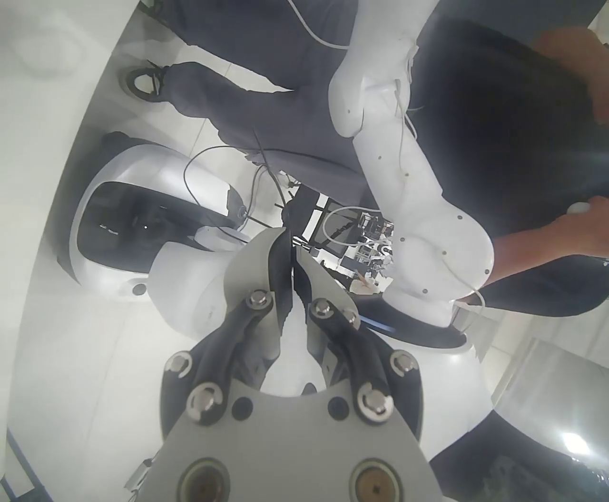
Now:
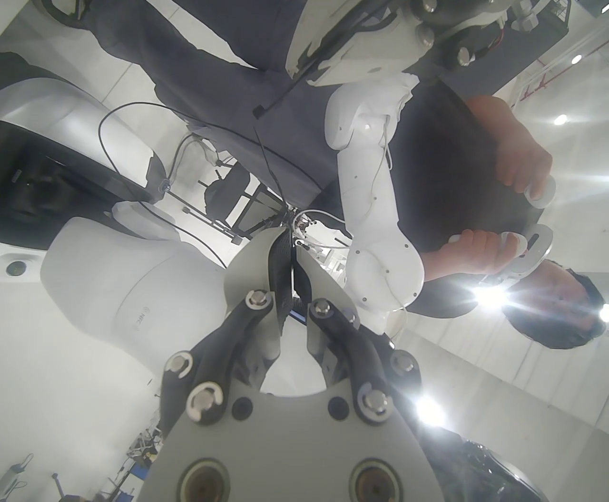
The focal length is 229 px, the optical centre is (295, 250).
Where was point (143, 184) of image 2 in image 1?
[225, 213]
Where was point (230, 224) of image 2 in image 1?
[307, 238]
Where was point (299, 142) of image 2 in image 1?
[337, 142]
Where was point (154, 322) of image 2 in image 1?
[219, 319]
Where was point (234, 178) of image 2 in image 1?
[302, 195]
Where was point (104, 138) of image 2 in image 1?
[188, 181]
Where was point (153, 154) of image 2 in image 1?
[229, 187]
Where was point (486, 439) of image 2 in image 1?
out of view
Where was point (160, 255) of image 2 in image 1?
[224, 264]
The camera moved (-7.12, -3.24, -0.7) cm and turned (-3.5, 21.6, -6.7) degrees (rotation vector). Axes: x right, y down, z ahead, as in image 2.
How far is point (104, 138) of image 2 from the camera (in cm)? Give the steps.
Same point in image 1: (188, 181)
Lens distortion: too large to triangulate
Depth by eye ~ 59.5 cm
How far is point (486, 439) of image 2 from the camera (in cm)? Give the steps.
Same point in image 1: out of view, so can't triangulate
Depth by eye ~ 349.9 cm
